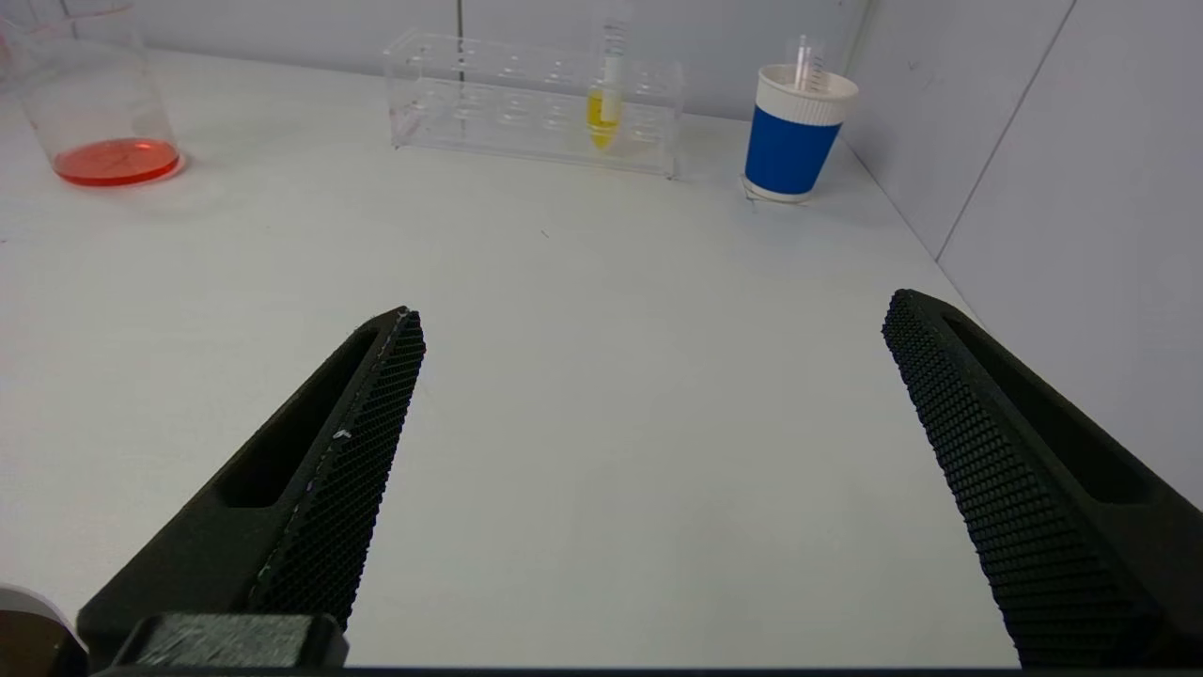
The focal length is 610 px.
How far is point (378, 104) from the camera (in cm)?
57.3
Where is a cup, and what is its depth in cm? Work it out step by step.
Pixel: (800, 116)
Edges: (781, 201), (806, 90)
Size in the image = sqrt((806 - 781)^2 + (201 - 90)^2) = 114 px
Physical size ≈ 8.9 cm
Distance from the camera = focal length * physical size / size in the image = 610 * 8.9 / 114 = 47.6 cm
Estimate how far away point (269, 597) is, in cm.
6.7
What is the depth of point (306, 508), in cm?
7.7
